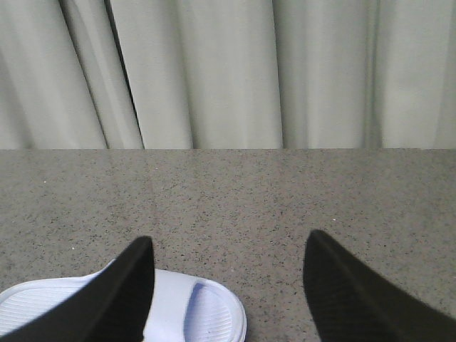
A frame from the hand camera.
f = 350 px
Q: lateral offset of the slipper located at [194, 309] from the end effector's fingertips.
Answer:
Looks like 3.1 centimetres left.
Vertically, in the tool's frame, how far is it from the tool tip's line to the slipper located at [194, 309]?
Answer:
A correction of 15.9 centimetres down.
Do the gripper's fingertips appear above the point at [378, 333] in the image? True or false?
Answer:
True.
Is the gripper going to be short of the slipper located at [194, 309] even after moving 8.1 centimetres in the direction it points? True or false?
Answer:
True
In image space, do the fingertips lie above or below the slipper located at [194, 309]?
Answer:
In the picture, the fingertips are above the slipper located at [194, 309].
